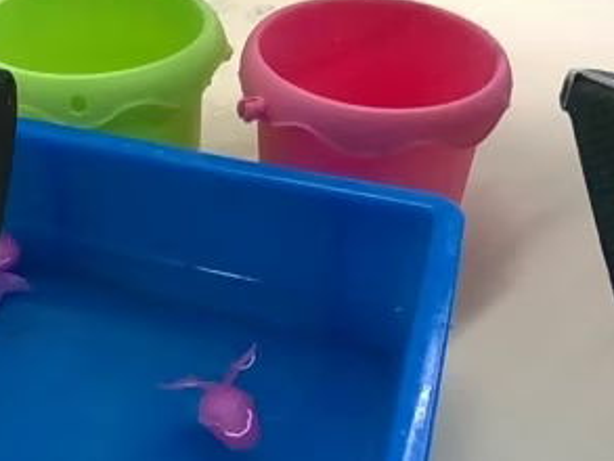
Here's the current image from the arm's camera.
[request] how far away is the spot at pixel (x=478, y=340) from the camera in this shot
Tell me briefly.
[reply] Estimated at 14 in.
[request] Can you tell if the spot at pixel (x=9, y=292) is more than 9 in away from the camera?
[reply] Yes
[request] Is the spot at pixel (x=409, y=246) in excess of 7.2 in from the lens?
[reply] Yes
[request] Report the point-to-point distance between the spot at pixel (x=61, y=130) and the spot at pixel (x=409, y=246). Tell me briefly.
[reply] About 5 in, straight-line.
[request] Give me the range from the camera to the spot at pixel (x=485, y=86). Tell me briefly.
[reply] That's 13 in.
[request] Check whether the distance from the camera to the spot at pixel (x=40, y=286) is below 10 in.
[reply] No
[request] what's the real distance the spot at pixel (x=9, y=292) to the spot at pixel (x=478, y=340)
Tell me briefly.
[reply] Estimated: 8 in.
